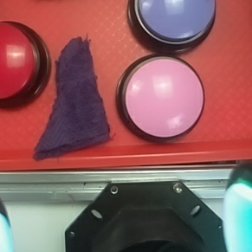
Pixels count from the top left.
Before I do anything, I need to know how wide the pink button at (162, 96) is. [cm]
Around 7.8 cm
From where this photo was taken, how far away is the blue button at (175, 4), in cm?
Around 25.3 cm
